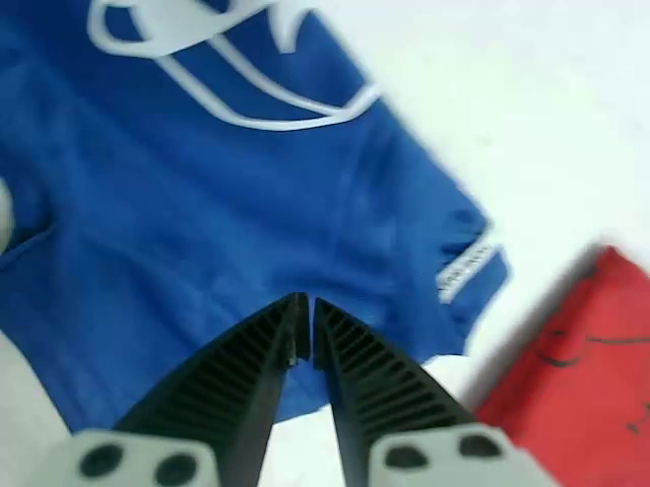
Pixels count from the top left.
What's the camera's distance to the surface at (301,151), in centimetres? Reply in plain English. The surface at (301,151) has a depth from the camera of 18.7 cm.
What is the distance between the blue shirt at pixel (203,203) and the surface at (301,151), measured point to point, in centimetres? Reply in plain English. The real-world distance between the blue shirt at pixel (203,203) and the surface at (301,151) is approximately 4.5 cm.
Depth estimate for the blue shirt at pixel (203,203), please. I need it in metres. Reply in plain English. The blue shirt at pixel (203,203) is at a depth of 0.188 m.
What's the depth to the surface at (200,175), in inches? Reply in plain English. The distance from the camera to the surface at (200,175) is 7.3 in.
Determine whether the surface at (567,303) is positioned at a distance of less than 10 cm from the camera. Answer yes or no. No.
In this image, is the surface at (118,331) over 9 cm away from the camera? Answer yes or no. Yes.
